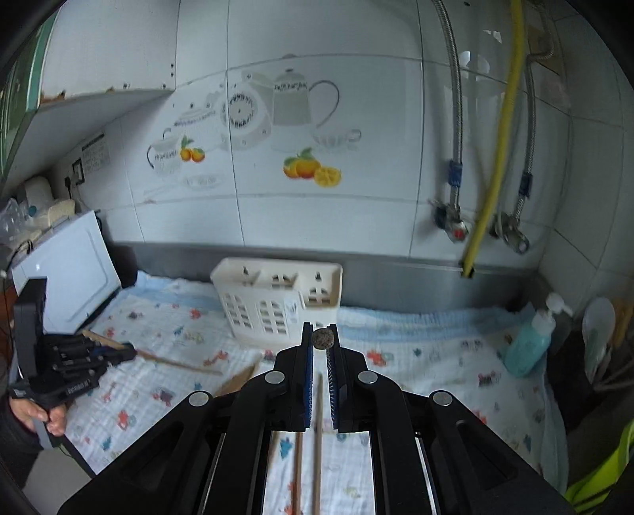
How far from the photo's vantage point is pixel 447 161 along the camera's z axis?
0.332m

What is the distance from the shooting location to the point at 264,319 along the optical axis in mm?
365

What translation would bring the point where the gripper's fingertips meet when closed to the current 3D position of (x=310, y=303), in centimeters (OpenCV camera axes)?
(-1.0, 1.9, 27.5)

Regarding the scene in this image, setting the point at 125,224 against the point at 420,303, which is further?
the point at 125,224

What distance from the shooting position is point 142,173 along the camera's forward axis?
0.439 m

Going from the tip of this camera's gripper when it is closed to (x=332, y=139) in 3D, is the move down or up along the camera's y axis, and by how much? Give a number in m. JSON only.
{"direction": "up", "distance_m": 0.246}

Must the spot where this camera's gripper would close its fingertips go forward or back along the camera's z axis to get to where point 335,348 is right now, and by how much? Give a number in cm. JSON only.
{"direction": "back", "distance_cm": 3.1}

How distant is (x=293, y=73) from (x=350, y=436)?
0.549 m

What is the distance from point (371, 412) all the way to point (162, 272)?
649mm

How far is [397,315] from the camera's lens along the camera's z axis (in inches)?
18.41

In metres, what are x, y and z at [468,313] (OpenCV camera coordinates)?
(0.320, 0.092, 0.437)

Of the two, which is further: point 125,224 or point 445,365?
point 125,224

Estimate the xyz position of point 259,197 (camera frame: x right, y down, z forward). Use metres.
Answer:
(-0.106, -0.134, 0.433)

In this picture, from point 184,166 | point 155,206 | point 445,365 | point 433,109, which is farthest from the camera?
point 155,206

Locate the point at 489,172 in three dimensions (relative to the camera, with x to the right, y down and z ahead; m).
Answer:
(0.299, -0.168, 0.317)

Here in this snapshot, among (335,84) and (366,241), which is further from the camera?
(366,241)

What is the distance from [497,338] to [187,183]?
0.716 m

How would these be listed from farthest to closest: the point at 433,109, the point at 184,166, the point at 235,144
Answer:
the point at 184,166, the point at 235,144, the point at 433,109

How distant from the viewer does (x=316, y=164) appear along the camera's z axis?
38.2cm

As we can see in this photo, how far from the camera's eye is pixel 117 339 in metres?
0.394

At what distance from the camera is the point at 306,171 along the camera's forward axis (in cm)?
39.1

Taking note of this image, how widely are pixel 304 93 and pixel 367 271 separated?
333 millimetres

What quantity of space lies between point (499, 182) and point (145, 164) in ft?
2.336

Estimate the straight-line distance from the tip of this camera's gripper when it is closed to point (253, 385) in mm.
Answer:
59

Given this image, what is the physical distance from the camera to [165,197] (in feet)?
1.525

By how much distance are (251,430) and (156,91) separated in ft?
1.731

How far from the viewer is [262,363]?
38.0 cm
